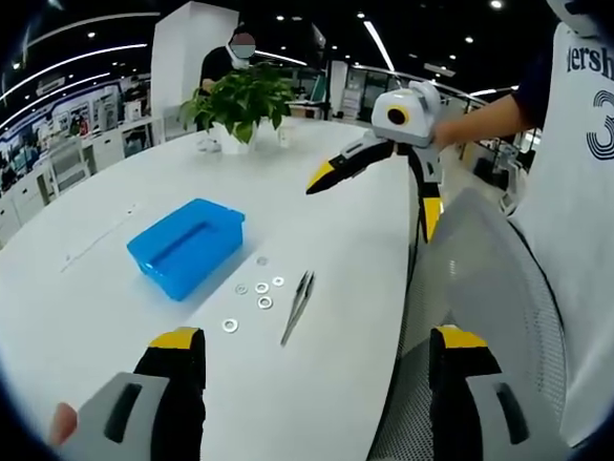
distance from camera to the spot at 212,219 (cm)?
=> 38.0
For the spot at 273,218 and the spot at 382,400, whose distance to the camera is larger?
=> spot at 273,218
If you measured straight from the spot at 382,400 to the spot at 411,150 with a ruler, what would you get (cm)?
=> 29.7
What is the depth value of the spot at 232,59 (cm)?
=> 116.9
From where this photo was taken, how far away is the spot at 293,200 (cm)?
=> 50.2
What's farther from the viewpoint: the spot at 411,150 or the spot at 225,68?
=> spot at 225,68
